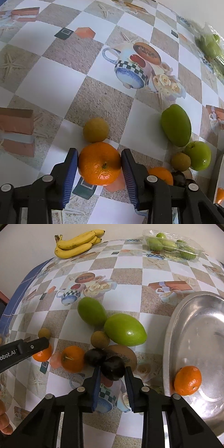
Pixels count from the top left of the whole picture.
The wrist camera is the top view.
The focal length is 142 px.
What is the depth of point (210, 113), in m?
0.21
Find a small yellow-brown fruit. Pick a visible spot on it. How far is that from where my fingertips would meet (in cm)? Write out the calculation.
Where the fingertips would meet: at (97, 151), depth ≈ 13.1 cm
Small yellow-brown fruit: at (95, 130), depth ≈ 13.2 cm
Forward = object depth − fingertip depth = 13.2 − 13.1 = 0.1 cm
Right of the fingertips ≈ -0.2 cm
Down from the fingertips ≈ -2.0 cm
Distance = √(forward² + right² + down²) = √(0.1² + (-0.2)² + (-2.0)²) = 2.0 cm
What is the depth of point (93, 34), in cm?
19.1
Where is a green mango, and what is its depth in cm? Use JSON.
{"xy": [176, 125], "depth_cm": 14.7}
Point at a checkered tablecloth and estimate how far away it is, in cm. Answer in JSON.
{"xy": [40, 81], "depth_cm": 15.4}
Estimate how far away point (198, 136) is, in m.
0.19
